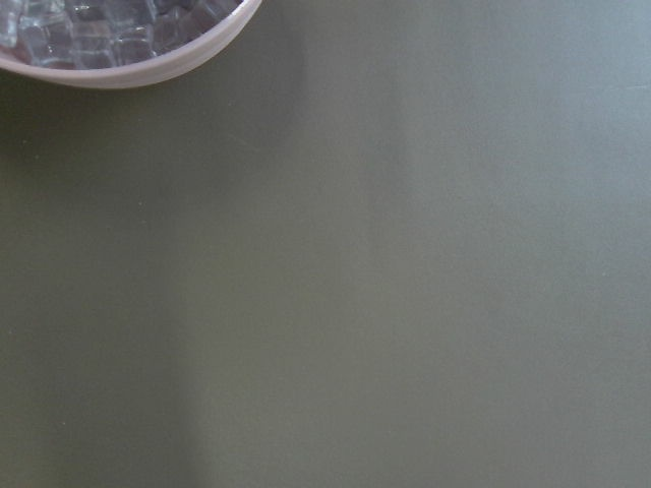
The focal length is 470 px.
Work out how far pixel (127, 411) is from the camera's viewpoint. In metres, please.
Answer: Around 0.294 metres.
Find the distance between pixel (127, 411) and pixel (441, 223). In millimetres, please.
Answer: Just about 236 millimetres.
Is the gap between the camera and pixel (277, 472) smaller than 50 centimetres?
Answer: yes
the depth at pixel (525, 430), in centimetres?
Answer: Estimated at 32.6 centimetres.
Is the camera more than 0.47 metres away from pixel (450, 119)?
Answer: no
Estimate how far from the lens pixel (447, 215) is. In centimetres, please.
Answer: The depth is 31.8 centimetres.
